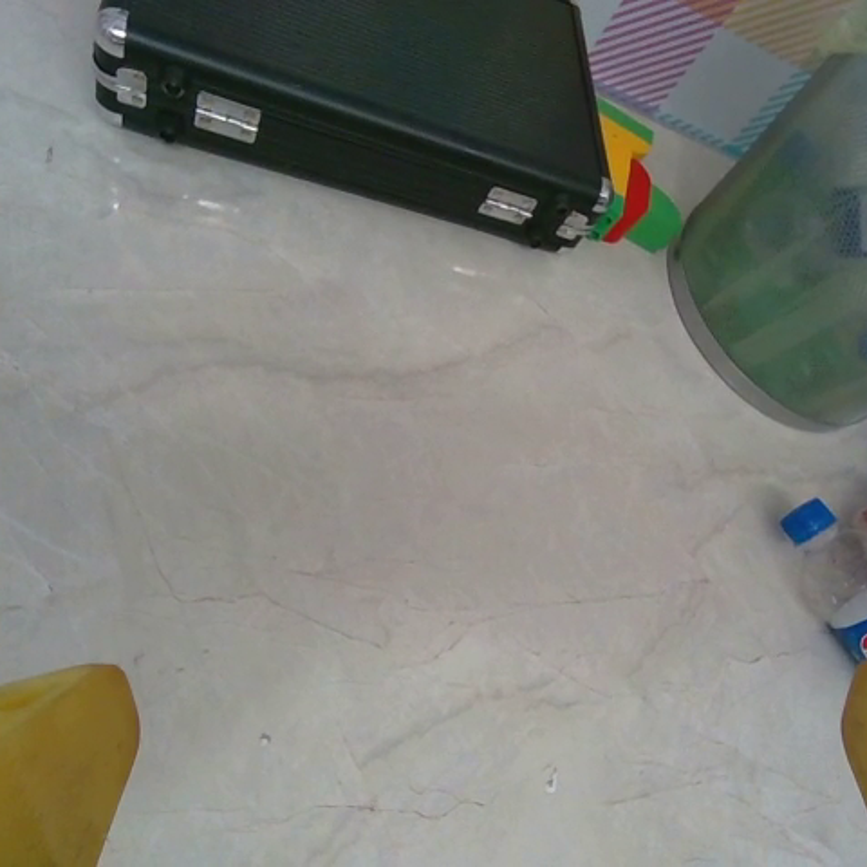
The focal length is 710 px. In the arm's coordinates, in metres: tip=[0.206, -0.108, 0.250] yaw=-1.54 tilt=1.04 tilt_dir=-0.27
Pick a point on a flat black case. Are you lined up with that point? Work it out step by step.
Flat black case: pixel (351, 93)
Spot straight below the gripper: (215, 792)
Gap right in the image: about 0.002 m
Gap up in the image: about 0.335 m
Image right, in the arm's axes = (cos(yaw), sin(yaw)) = (cos(-1.54), sin(-1.54)) = (0.031, -1.000)
Image up, in the arm's axes = (-sin(yaw), cos(yaw)) = (1.000, 0.031)
Move = gap right * image right + gap up * image up = 0.002 * (0.031, -1.000) + 0.335 * (1.000, 0.031) = (0.335, 0.008) m
Goal = tip + move = (0.206, -0.108) + (0.335, 0.008) = (0.541, -0.100) m
Distance to move = sqrt(0.335^2 + 0.008^2) = 0.335 m
Lined up (within 0.02 m)? 0.335 >= 0.02, so no
